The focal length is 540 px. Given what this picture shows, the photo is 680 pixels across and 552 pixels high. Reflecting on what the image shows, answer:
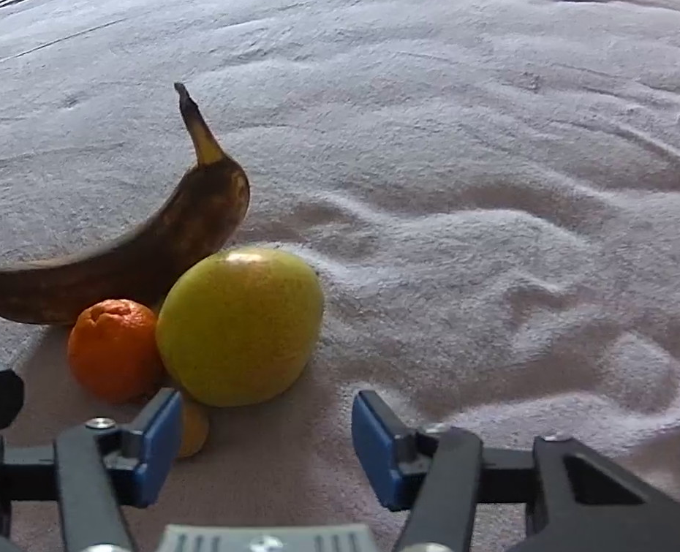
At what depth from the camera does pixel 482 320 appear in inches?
9.49

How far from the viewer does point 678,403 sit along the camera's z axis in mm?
203

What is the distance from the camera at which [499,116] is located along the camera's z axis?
35.3cm

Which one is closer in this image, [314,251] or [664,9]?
[314,251]

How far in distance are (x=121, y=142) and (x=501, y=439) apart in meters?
0.328

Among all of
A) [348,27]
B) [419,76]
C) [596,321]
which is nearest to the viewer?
[596,321]

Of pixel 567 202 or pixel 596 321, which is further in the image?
pixel 567 202

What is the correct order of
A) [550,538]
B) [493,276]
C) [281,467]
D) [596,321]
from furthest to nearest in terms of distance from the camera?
[493,276], [596,321], [281,467], [550,538]

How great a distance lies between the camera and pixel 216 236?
0.855ft

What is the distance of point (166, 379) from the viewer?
0.224 m

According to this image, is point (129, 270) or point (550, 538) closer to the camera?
point (550, 538)

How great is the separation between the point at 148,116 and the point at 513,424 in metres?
0.346

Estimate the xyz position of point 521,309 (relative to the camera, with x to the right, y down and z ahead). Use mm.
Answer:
(84, 15, 243)

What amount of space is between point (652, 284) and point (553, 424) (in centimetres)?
10.1

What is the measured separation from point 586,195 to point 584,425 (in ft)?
0.481

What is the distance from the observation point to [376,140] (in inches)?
13.46

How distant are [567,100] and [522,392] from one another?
0.246 meters

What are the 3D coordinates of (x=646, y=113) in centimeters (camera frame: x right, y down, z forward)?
(23.3, -11.8, 35.1)

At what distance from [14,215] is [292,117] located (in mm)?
208

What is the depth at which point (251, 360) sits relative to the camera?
0.645 ft

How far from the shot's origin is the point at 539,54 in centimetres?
42.0

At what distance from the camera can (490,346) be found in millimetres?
231

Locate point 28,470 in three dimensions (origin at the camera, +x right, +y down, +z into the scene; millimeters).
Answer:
(-52, 34, 79)
